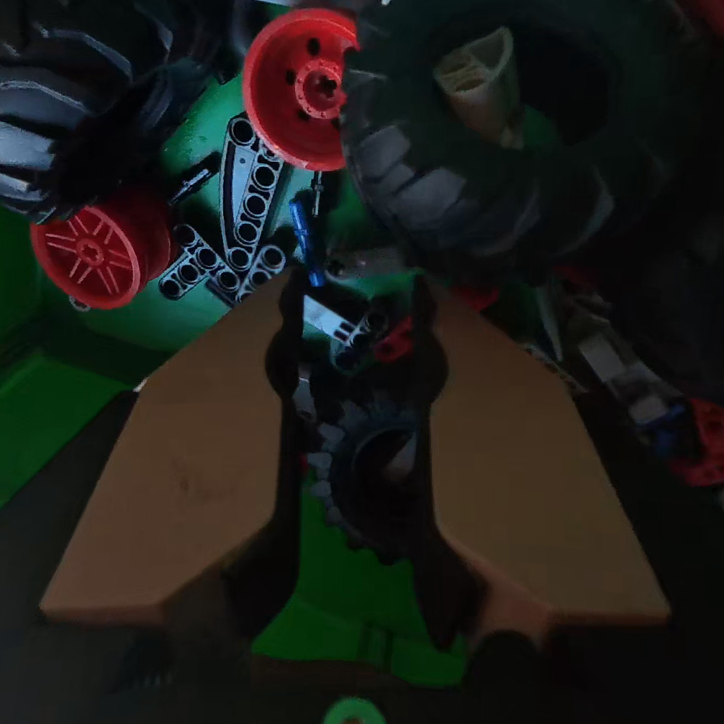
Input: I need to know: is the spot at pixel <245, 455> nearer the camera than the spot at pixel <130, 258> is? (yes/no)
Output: Yes
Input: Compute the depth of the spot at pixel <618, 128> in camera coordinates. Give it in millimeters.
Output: About 84 millimeters
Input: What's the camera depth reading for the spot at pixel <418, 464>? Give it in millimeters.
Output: About 83 millimeters
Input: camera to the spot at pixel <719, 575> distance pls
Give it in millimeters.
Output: About 69 millimeters
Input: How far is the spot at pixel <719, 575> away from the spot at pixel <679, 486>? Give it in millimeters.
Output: About 14 millimeters
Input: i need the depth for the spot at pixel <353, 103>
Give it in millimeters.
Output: About 87 millimeters
